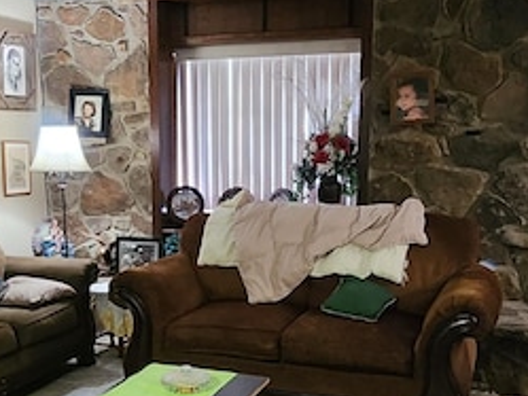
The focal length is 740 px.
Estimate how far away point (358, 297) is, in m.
3.763
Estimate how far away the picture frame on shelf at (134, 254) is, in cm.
514.8
